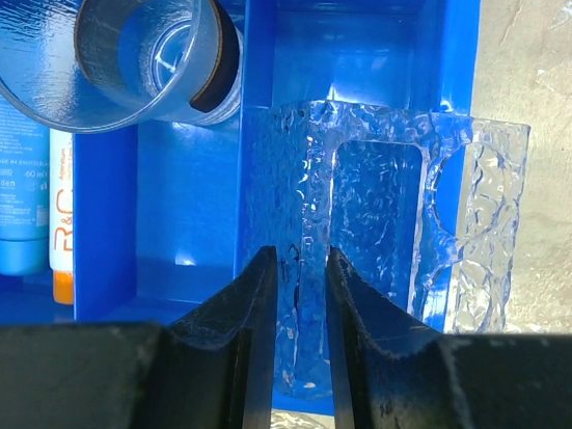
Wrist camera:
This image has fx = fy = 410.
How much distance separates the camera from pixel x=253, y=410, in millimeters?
79 millimeters or so.
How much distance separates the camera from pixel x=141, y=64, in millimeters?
221 millimeters or so.
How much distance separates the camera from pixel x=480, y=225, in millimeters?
156 millimeters or so.
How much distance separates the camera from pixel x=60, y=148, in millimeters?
236 millimeters or so.
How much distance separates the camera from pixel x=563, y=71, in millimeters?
213 millimeters or so.
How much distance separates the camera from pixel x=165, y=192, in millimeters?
257 millimeters or so.
